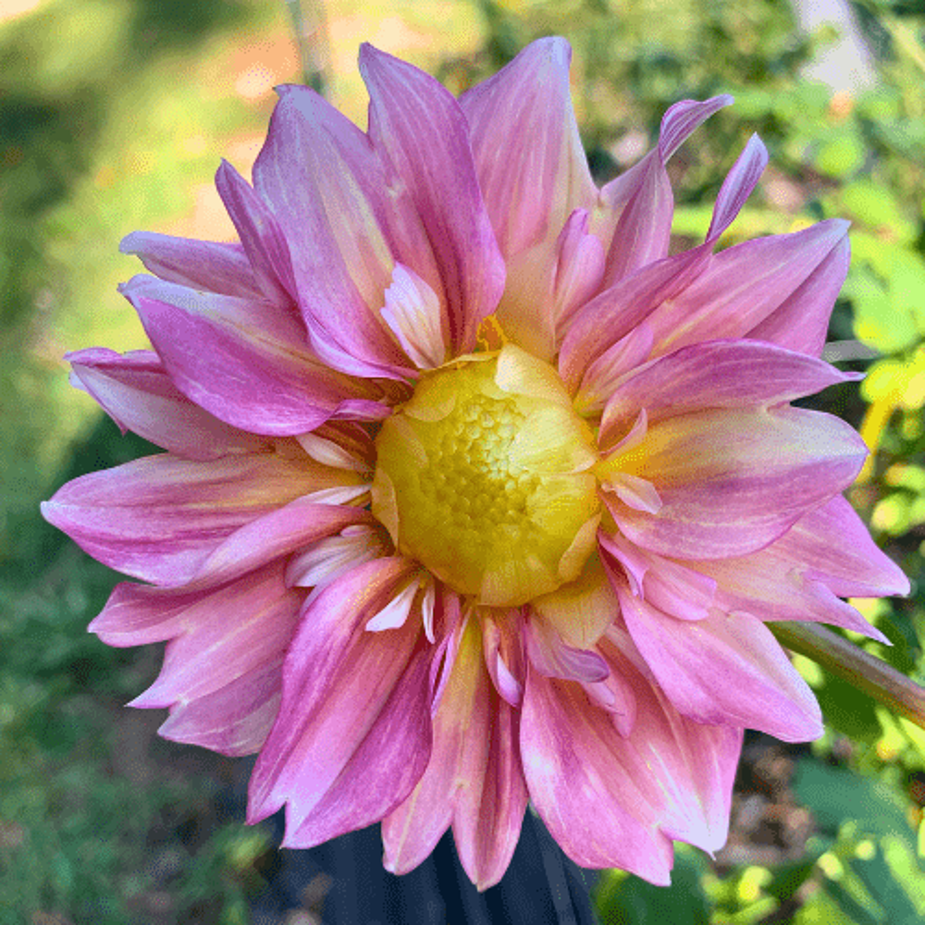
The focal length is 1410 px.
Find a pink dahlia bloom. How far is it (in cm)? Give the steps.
Pixel: (474, 476)
Opposite edges: (282, 91), (666, 875)
Size in pixels = sqrt((666 - 282)**2 + (875 - 91)**2) = 873 px
Actual size ~ 9.9 cm
Depth = focal length * actual size / size in pixels = 1410 * 9.9 / 873 = 16.0 cm
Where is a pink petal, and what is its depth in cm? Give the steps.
Pixel: (437, 185)
Opposite edges: (367, 45), (474, 345)
Size in pixels = sqrt((474 - 367)**2 + (345 - 45)**2) = 319 px
Actual size ~ 3.5 cm
Depth = focal length * actual size / size in pixels = 1410 * 3.5 / 319 = 15.5 cm
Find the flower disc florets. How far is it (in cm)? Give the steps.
Pixel: (491, 478)
Opposite edges: (461, 361), (520, 604)
Size in pixels = sqrt((520 - 461)**2 + (604 - 361)**2) = 250 px
Actual size ~ 2.9 cm
Depth = focal length * actual size / size in pixels = 1410 * 2.9 / 250 = 16.4 cm
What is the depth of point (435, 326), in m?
0.17
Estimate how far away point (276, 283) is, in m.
0.16
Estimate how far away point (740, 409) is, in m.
0.15
